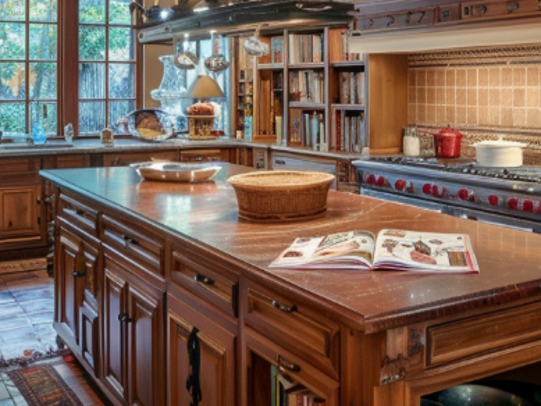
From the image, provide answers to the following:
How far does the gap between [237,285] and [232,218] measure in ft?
2.07

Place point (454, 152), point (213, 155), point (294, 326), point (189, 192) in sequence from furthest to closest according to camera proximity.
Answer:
1. point (213, 155)
2. point (454, 152)
3. point (189, 192)
4. point (294, 326)

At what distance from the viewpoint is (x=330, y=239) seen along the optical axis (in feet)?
7.80

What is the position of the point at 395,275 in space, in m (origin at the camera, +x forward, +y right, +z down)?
(2.01, 0.33, 0.19)

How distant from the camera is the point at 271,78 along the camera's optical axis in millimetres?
7030

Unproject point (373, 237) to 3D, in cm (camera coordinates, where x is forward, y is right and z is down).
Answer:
(245, 33, 11)

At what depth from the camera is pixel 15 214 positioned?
6.76 meters

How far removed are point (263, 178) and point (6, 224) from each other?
4112mm

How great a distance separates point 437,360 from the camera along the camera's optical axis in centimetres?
182

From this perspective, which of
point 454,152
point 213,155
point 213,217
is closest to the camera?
point 213,217

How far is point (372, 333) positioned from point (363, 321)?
37mm

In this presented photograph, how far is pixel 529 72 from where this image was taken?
15.1ft

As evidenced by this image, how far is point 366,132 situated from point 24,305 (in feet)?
8.42

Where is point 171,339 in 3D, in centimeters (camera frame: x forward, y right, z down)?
(275, -32, 46)

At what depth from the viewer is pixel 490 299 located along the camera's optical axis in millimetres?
1828

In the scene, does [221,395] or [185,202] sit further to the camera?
[185,202]

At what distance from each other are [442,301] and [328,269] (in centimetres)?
40

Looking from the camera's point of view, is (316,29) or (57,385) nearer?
(57,385)

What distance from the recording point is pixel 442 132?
5.00 m

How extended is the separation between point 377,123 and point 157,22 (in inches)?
98.8

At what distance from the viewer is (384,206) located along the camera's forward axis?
124 inches

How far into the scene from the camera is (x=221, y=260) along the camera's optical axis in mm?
2307

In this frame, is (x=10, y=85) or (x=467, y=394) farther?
(x=10, y=85)
